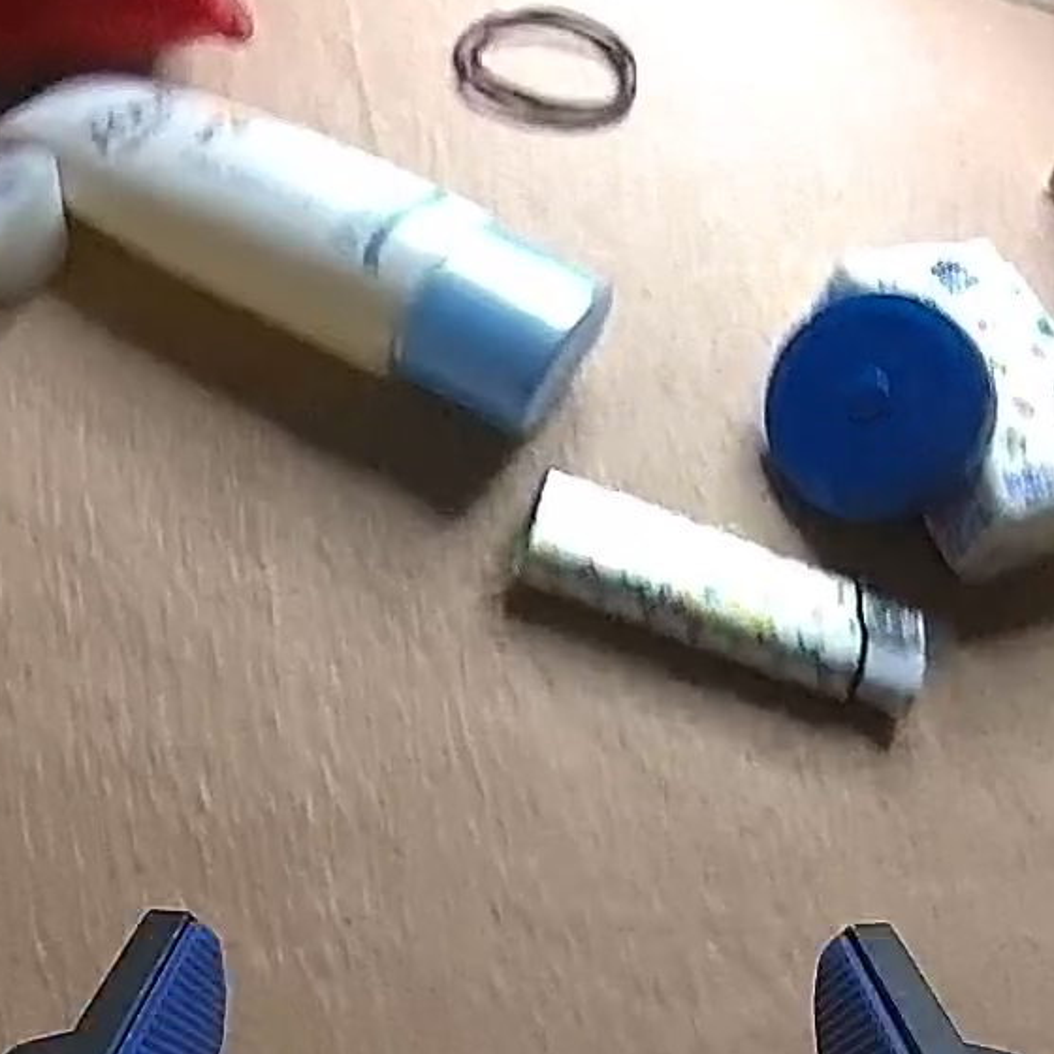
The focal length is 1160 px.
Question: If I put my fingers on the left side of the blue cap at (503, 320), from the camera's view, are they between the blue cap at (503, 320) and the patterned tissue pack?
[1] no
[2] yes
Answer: 1

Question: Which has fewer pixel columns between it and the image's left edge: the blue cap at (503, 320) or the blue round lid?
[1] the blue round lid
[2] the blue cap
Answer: 2

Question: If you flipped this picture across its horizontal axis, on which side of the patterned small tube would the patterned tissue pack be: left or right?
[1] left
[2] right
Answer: 2

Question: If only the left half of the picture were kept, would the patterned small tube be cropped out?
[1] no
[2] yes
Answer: 2

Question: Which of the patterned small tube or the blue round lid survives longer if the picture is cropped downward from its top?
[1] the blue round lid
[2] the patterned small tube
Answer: 2

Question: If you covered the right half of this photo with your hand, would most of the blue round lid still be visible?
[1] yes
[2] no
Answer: 2

